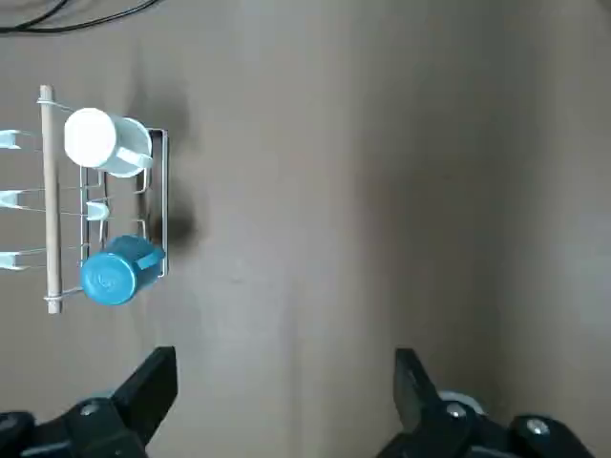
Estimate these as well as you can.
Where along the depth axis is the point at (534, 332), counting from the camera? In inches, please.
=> 23.3in
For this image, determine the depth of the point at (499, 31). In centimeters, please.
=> 54.9cm
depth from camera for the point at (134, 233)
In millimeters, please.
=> 582mm
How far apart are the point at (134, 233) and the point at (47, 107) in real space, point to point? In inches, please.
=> 8.9in
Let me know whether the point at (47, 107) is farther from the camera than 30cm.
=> yes
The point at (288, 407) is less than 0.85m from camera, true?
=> yes
